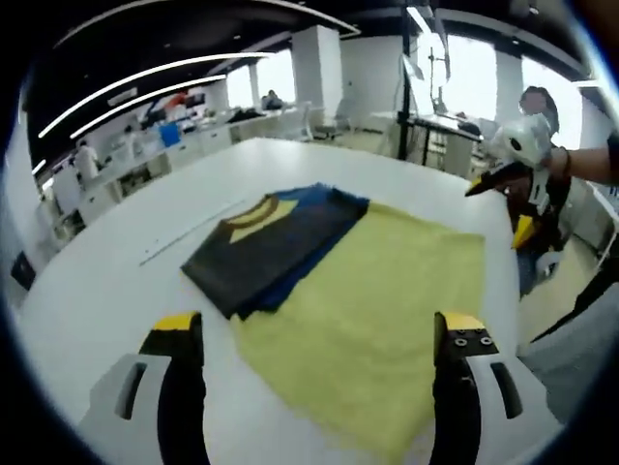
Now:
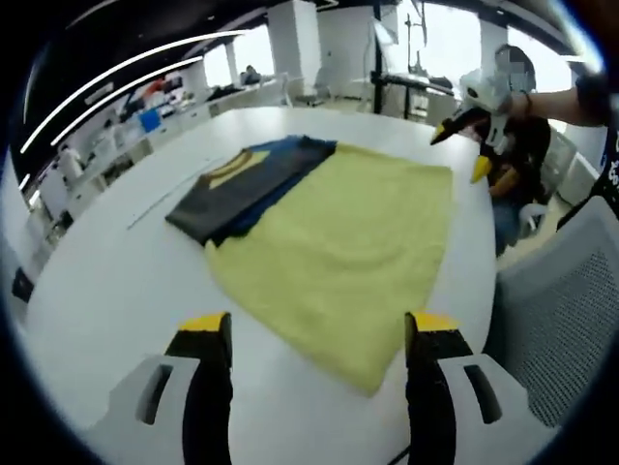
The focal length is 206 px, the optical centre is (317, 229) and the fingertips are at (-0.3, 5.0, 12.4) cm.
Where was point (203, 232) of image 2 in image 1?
[227, 303]
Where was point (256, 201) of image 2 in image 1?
[287, 270]
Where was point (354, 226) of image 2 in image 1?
[390, 312]
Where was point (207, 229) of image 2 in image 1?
[232, 299]
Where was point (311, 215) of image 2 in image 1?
[346, 296]
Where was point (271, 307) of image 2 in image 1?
[305, 396]
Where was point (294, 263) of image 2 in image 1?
[329, 353]
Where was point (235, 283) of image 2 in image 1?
[266, 367]
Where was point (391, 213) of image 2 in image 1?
[427, 297]
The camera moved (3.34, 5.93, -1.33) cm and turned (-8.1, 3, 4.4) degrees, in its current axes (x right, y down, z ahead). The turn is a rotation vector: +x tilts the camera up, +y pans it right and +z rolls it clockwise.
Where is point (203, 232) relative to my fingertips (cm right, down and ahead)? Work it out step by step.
Match in image 1: (227, 303)
Lens distortion: too large to triangulate
Depth by eye: about 23.6 cm
Right of the camera: about -14.5 cm
Down from the camera: about 0.5 cm
From the fingertips = (right, down, depth) - fingertips = (-14.5, 0.5, 23.6) - (-0.3, 5.0, 12.4) = (-14.2, -4.5, 11.2) cm
Would closing now pinch that exact spot? no
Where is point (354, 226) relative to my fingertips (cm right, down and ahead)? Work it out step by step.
Match in image 1: (390, 312)
Lens distortion: too large to triangulate
Depth by eye: about 23.8 cm
Right of the camera = (x - centre x) * depth / focal length = (354 - 317) * 23.8 / 206 = 4.3 cm
Down from the camera = (y - centre y) * depth / focal length = (226 - 229) * 23.8 / 206 = -0.3 cm
From the fingertips = (right, down, depth) - fingertips = (4.3, -0.3, 23.8) - (-0.3, 5.0, 12.4) = (4.6, -5.3, 11.4) cm
Would closing now pinch that exact spot? no
